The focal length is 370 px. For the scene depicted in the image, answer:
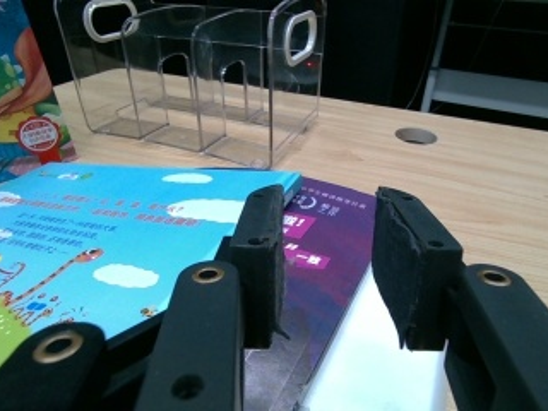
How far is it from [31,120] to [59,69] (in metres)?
1.325

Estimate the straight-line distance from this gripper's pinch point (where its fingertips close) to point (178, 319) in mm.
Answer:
62

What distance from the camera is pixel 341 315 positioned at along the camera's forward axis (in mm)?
168

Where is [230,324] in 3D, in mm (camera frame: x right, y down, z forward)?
(-7, 18, 58)

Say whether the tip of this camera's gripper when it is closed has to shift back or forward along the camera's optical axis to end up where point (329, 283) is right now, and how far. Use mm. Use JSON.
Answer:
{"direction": "forward", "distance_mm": 72}

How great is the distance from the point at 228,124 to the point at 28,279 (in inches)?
12.35

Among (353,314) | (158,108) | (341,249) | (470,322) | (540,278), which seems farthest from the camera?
(158,108)

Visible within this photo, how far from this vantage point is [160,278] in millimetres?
175

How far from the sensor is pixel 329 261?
7.73 inches

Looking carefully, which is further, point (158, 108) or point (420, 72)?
point (420, 72)

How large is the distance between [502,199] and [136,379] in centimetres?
34.9

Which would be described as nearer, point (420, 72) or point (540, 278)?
point (540, 278)

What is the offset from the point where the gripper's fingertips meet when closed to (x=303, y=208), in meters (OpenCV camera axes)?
(0.003, -0.005, 0.125)

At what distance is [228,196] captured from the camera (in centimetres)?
23.3

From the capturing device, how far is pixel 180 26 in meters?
0.444

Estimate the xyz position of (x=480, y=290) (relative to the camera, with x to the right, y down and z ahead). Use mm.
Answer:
(37, 15, 64)

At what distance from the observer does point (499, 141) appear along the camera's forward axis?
1.394 feet

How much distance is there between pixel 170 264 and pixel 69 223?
10.1 centimetres

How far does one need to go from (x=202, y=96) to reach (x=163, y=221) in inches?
7.48

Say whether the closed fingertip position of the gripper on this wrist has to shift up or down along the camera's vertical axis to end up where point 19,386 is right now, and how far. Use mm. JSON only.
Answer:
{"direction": "down", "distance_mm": 17}

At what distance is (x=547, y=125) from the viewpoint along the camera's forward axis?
1.709m

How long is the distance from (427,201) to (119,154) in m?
0.315

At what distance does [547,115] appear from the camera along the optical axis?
61.21 inches

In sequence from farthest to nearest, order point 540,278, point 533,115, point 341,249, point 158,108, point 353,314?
point 533,115 → point 158,108 → point 540,278 → point 341,249 → point 353,314

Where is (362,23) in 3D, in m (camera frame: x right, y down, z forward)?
(0.396, -0.815, 1.630)

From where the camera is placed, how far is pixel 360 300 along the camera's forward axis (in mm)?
183
